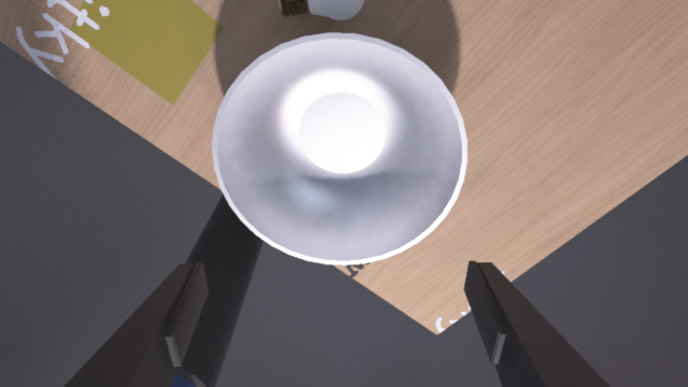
From the camera, the spot at 125,239 is more distant than the bowl seen at 340,148 by 1029 mm.
From the camera, the spot at 449,331 is more distant than the spot at 682,12 by 1224 mm.
From the camera, the spot at 118,255 is more distant than the spot at 565,29 by 1103 mm.
From the viewpoint of this photo, the spot at 496,56 is 280 mm away.
The actual distance between the bowl seen at 340,148 and the spot at 125,239 is close to 1237 mm.
From where the picture was taken, the spot at 375,180 is about 321 mm away.
